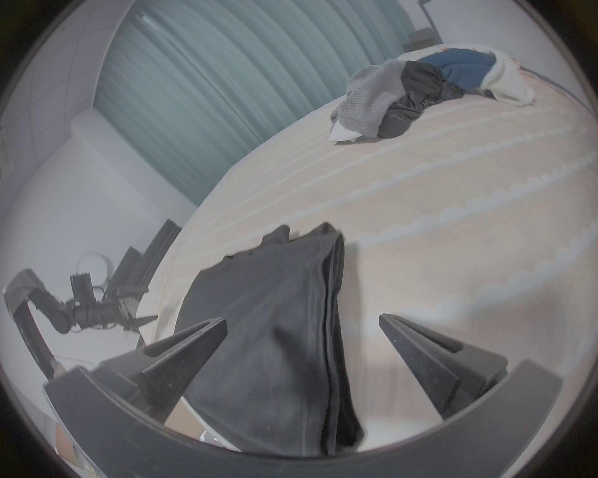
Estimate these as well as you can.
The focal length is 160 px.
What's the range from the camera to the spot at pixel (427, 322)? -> 8.1 cm
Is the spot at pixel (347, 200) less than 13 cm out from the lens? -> No
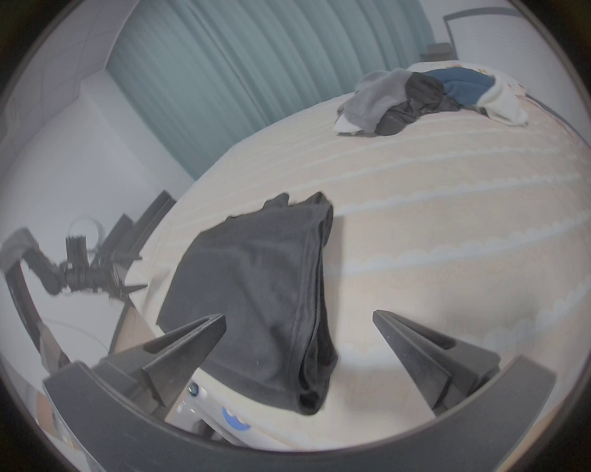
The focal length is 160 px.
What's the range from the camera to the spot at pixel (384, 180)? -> 18.7 cm
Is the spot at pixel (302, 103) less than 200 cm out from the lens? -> Yes
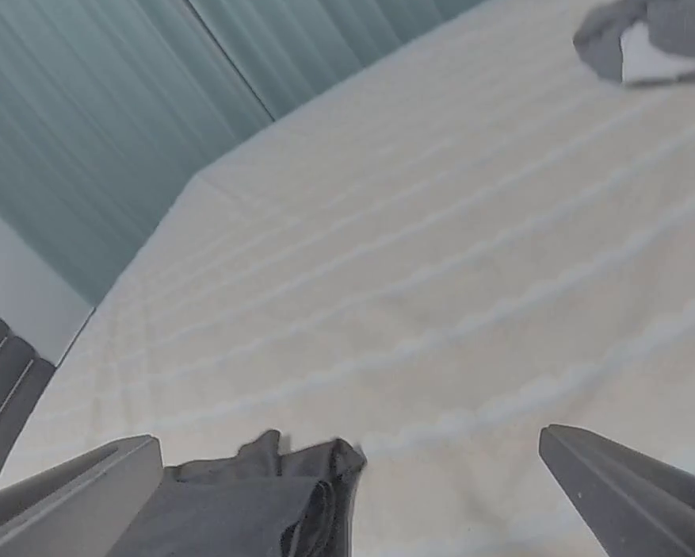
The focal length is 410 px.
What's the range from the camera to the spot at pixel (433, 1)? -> 129.3 cm
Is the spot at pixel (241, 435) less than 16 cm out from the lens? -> No
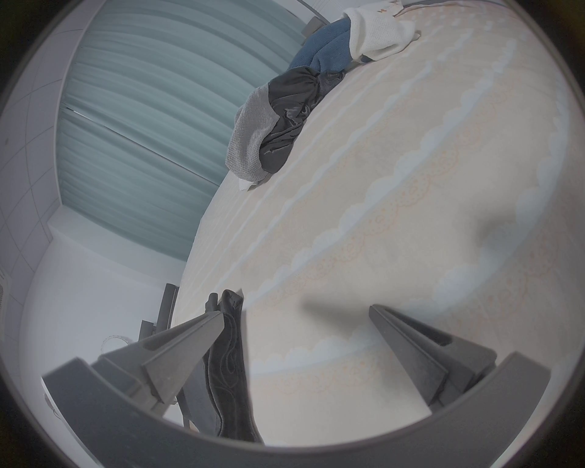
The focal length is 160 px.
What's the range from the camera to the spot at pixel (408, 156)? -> 8.9 cm
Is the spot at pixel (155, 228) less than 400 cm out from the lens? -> Yes
